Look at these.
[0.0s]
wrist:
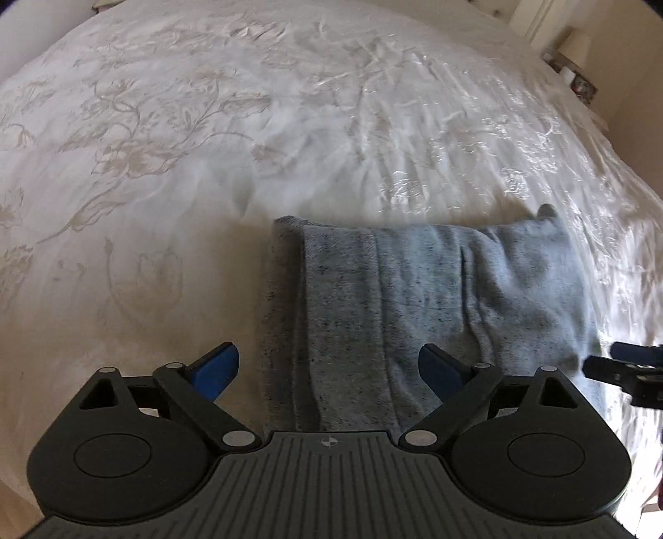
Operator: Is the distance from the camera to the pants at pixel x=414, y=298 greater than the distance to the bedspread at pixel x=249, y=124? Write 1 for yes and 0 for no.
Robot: 0
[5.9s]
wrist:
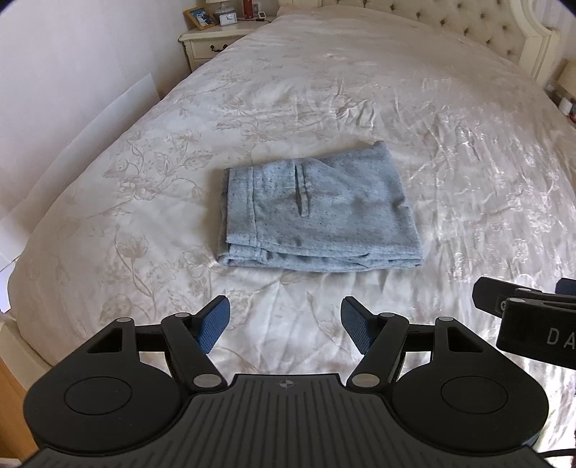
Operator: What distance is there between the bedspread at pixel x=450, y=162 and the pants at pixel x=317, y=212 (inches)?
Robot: 12.9 inches
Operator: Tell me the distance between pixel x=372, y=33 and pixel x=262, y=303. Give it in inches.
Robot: 47.7 inches
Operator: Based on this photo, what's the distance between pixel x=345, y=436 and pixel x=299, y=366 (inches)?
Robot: 10.1 inches
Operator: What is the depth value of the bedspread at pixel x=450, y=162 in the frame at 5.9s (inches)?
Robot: 18.3 inches
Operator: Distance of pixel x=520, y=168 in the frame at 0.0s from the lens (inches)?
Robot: 12.8 inches
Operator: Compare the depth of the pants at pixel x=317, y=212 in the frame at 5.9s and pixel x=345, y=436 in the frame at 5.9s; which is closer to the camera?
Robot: Pixel x=345, y=436 in the frame at 5.9s
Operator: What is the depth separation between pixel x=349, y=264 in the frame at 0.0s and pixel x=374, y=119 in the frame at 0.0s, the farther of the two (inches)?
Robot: 4.5 inches
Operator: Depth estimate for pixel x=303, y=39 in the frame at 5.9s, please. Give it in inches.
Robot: 32.7 inches
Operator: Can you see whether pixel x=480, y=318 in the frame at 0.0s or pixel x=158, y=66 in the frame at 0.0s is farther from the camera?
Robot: Pixel x=158, y=66 in the frame at 0.0s
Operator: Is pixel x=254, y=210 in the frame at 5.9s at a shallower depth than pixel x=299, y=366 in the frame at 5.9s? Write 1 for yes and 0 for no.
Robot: 0
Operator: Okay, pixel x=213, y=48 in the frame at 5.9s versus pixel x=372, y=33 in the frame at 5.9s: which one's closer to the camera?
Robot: Pixel x=372, y=33 in the frame at 5.9s
